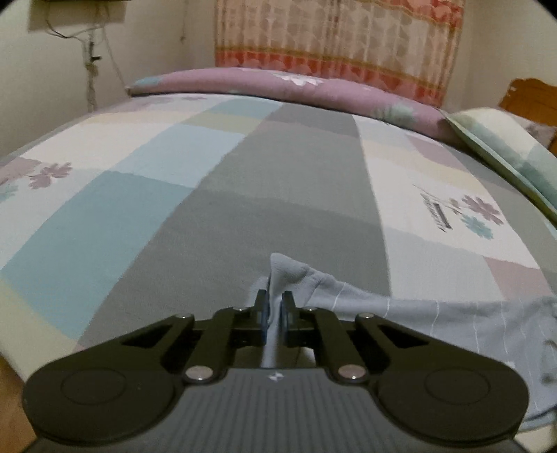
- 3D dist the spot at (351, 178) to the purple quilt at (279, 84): 0.643 meters
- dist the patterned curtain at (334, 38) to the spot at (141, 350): 2.609 meters
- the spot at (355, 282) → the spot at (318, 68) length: 2.454 meters
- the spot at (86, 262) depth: 0.203 meters
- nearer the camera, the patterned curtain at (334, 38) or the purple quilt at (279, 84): the purple quilt
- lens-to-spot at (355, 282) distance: 0.223 meters
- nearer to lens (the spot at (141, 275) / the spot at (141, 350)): the spot at (141, 350)
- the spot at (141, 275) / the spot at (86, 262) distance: 0.068 meters
